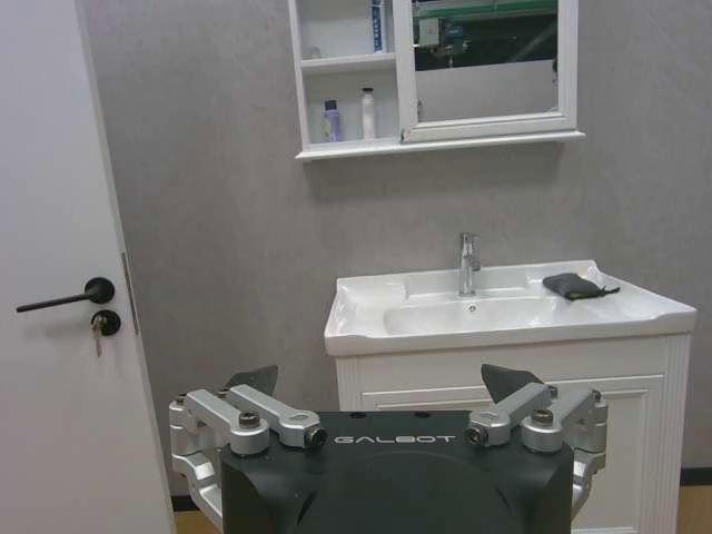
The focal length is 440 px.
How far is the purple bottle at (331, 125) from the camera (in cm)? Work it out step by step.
Actual size ≈ 10.9 cm
Opposite edges: (328, 100), (334, 142)
Apparent size = √((334 − 328)² + (142 − 100)²) = 42 px
Depth = focal length × actual size ÷ apparent size = 440 × 10.9 ÷ 42 = 114.2 cm
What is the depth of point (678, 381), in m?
0.885
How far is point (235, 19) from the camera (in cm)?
115.7
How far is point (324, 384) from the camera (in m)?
1.351
